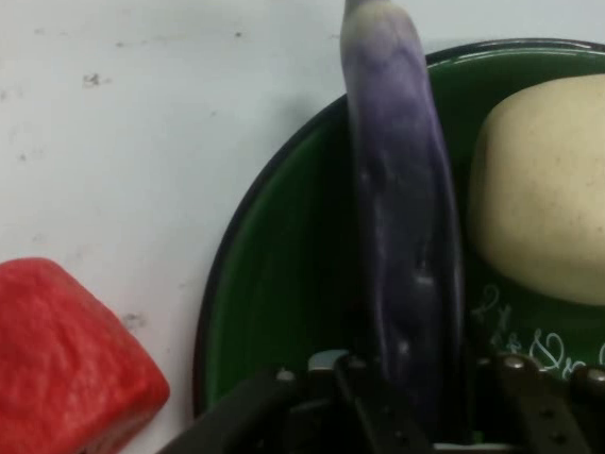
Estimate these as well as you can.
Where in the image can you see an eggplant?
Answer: column 402, row 237
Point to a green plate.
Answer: column 273, row 290
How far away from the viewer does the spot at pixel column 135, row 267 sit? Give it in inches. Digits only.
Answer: 9.2
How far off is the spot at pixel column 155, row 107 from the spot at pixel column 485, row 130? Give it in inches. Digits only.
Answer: 5.0
